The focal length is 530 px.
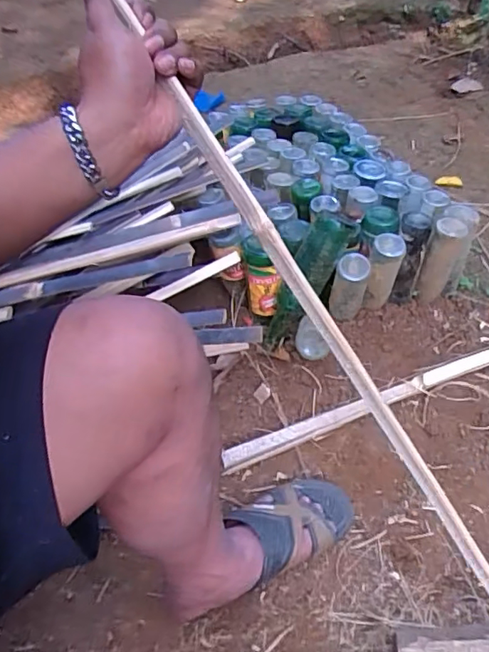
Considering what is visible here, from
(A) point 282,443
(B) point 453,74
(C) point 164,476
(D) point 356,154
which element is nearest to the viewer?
(C) point 164,476

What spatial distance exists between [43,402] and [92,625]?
469 millimetres

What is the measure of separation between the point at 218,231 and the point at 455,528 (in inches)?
24.01

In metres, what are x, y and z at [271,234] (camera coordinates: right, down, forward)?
(0.023, -0.077, 0.444)

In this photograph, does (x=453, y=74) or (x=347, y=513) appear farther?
(x=453, y=74)

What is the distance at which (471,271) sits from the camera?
1.147 meters

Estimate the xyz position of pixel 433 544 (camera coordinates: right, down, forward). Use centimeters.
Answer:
(27.4, 31.5, 79.1)

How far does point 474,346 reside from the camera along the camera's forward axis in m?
1.009

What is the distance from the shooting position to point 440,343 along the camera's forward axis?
1.006m

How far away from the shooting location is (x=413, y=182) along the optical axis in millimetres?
1060

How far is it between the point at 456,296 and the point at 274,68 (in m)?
1.391

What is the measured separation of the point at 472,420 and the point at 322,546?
33.6 cm

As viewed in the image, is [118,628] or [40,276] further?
[40,276]

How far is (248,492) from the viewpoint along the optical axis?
0.852m

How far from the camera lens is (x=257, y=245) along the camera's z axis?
0.939 meters

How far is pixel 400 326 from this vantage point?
40.06 inches

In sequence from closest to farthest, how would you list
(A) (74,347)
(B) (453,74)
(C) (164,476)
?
1. (A) (74,347)
2. (C) (164,476)
3. (B) (453,74)

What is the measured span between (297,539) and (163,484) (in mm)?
324

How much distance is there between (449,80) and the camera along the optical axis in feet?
6.108

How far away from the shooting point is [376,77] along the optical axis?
195.7cm

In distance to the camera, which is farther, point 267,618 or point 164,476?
point 267,618

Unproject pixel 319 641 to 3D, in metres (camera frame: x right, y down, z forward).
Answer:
(0.099, 0.407, 0.733)

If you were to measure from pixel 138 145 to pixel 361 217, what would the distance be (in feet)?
2.148
